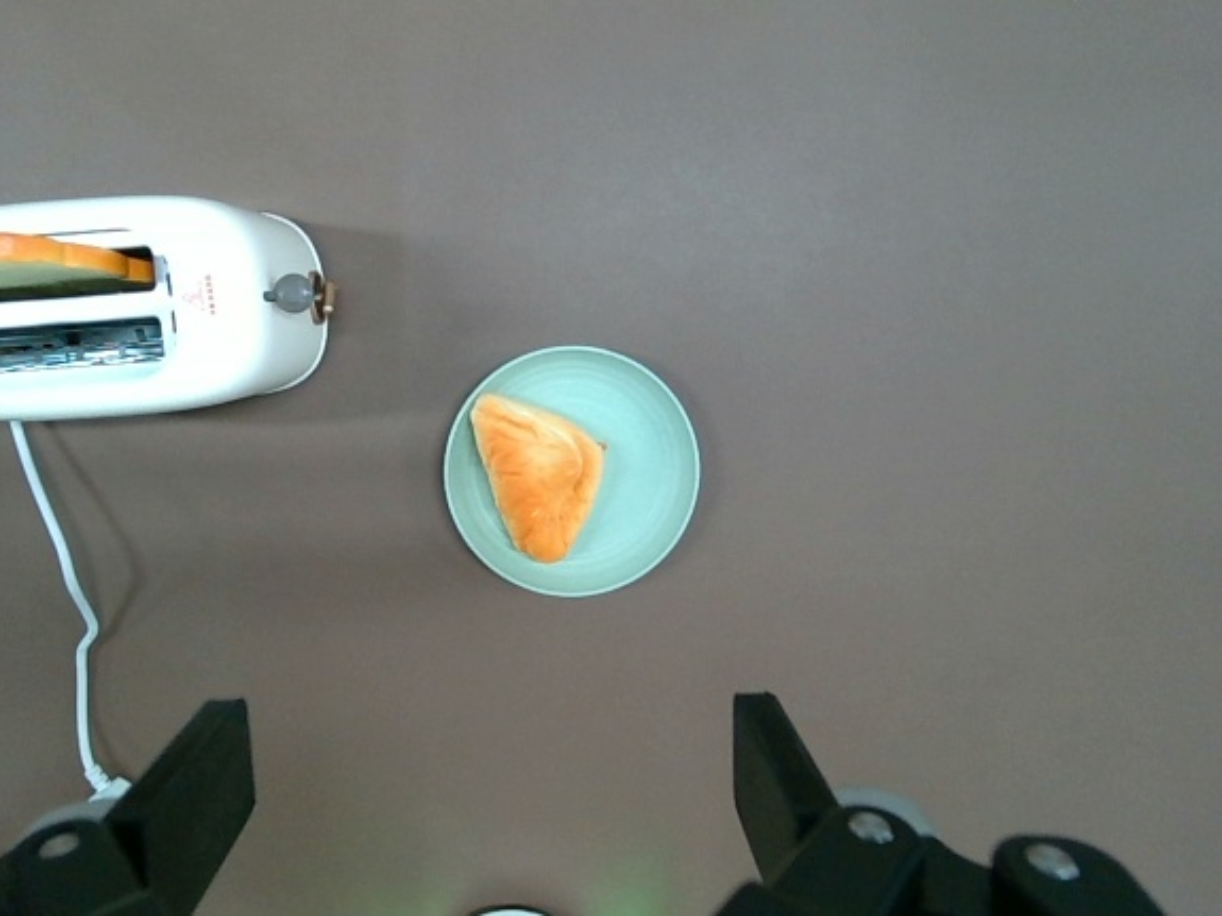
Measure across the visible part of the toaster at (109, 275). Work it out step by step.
Actual span ≈ 12.9 cm
Edges: (105, 199), (119, 416)
Apparent span = sqrt((119 - 105)^2 + (416 - 199)^2) = 217 px
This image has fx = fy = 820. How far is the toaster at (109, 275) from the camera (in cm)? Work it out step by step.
Depth = focal length * actual span / apparent span = 820 * 12.9 / 217 = 48.7 cm
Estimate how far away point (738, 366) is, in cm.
66.0
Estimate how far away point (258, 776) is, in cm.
69.2
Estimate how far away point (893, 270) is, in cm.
65.4
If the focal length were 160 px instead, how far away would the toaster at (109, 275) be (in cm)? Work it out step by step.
Depth = focal length * actual span / apparent span = 160 * 12.9 / 217 = 9.5 cm
